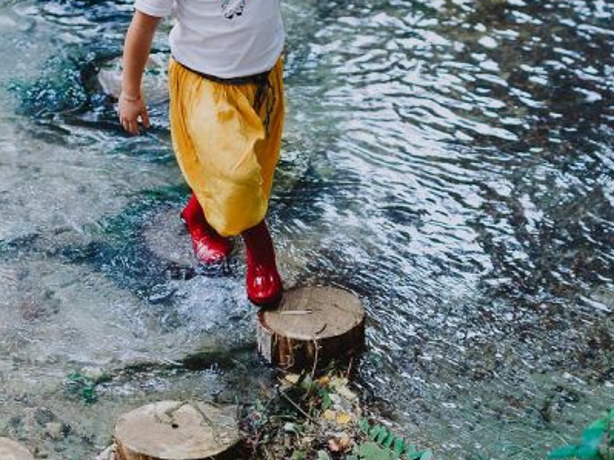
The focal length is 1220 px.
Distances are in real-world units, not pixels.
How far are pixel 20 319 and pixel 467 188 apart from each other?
161 centimetres

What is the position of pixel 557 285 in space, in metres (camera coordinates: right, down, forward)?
(0.77, 0.17, 3.95)

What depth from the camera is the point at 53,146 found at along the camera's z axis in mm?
4355

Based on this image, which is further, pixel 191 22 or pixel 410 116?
pixel 410 116

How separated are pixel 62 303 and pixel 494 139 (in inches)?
68.1

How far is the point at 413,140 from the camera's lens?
451 cm

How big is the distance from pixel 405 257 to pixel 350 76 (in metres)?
1.07

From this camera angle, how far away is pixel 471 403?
354cm

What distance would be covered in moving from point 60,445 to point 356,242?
1.25 m

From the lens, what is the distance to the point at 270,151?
3639 millimetres

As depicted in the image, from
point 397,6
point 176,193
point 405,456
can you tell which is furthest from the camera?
point 397,6

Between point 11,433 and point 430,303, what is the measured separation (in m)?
1.34

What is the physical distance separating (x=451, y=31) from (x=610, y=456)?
8.00ft

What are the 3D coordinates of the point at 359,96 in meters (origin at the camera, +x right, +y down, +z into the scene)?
(0.20, -0.51, 4.72)

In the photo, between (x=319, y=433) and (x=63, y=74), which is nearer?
(x=319, y=433)

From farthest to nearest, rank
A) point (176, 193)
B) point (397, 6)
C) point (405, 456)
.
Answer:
point (397, 6), point (176, 193), point (405, 456)

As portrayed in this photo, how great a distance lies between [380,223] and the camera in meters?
4.14

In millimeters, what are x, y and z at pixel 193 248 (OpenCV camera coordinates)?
(-371, 61, 3993)

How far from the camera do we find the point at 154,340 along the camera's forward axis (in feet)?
11.9

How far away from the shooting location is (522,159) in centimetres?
446

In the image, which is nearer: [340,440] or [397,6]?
[340,440]

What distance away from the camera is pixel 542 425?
3474mm

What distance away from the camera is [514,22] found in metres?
5.17
